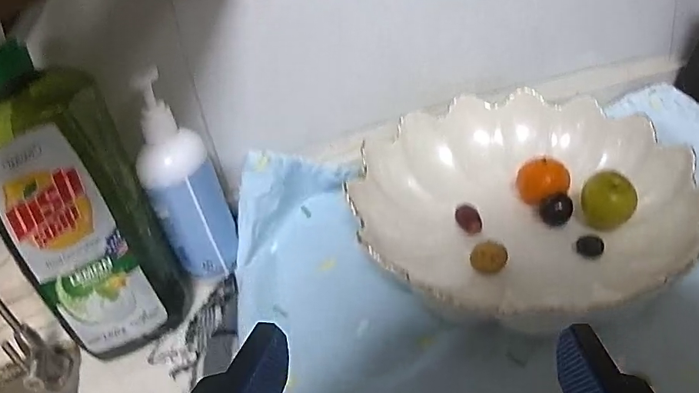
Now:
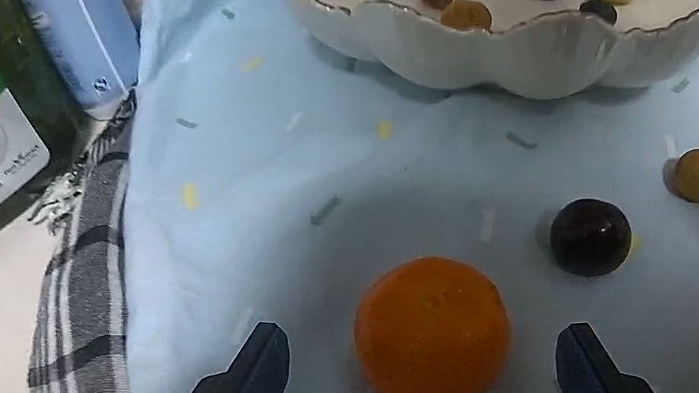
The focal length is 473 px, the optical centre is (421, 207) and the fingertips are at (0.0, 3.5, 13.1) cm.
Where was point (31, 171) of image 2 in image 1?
[152, 325]
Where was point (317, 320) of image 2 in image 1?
out of view
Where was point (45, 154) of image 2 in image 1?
[164, 315]
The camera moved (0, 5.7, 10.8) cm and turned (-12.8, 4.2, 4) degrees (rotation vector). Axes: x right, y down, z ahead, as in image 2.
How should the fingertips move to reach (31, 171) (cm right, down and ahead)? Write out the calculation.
Same point in image 1: (152, 325)
Lens distortion: too large to triangulate
Depth by eye ~ 20.7 cm
Right of the camera ~ -22.9 cm
Down from the camera ~ -2.1 cm
Offset = (right, down, depth) - fingertips = (-22.9, -2.1, 20.7) - (0.0, 3.5, 13.1) = (-22.9, -5.6, 7.6) cm
Between the fingers? no
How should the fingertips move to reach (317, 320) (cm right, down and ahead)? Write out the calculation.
Same point in image 1: out of view, so can't triangulate
Depth by eye ~ 15.3 cm
Right of the camera ~ -3.5 cm
Down from the camera ~ 3.8 cm
Offset = (right, down, depth) - fingertips = (-3.5, 3.8, 15.3) - (0.0, 3.5, 13.1) = (-3.5, 0.3, 2.2) cm
Between the fingers? no
